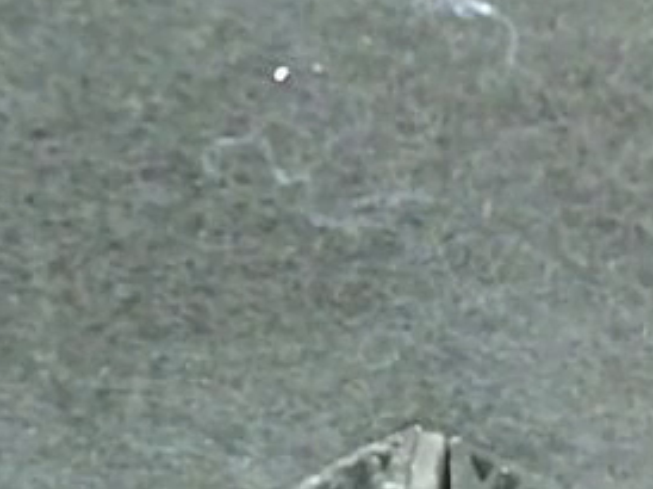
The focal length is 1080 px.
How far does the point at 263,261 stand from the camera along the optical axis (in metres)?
0.121

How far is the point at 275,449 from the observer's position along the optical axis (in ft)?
0.409

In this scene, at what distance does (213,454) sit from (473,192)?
43 millimetres

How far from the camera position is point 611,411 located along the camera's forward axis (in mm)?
116

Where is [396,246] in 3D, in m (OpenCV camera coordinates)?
(0.008, 0.000, 0.118)

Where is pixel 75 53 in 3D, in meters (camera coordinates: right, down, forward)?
(-0.027, -0.020, 0.123)

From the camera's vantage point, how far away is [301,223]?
0.120 metres

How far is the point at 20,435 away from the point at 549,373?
0.203 feet

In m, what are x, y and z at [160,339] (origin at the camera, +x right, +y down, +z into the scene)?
(-0.018, 0.011, 0.126)

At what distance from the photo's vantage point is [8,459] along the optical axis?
0.132 meters

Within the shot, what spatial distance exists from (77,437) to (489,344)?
0.049 meters

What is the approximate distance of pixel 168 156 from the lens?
4.82 inches

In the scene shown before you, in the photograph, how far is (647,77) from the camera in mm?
109

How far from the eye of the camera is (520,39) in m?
0.112

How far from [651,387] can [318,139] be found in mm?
45

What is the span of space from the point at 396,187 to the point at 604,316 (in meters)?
0.027

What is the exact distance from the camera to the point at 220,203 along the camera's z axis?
12.2 centimetres

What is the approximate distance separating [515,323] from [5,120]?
6.0cm
